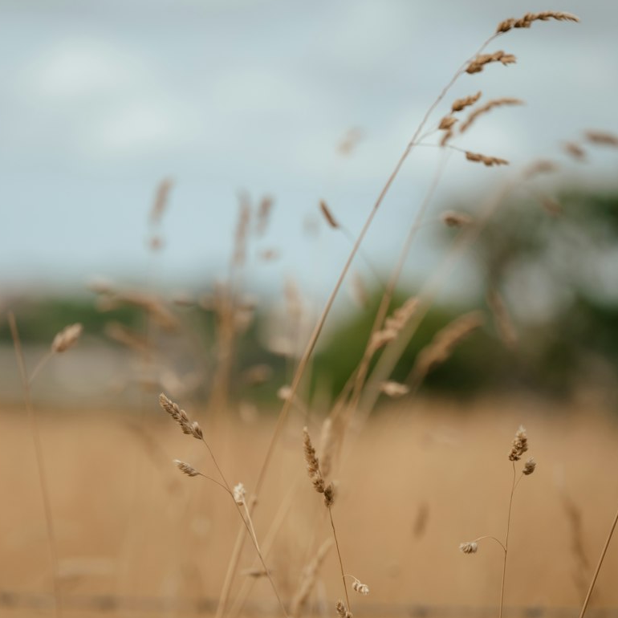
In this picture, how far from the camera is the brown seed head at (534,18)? 0.45m
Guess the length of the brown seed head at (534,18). 0.03m
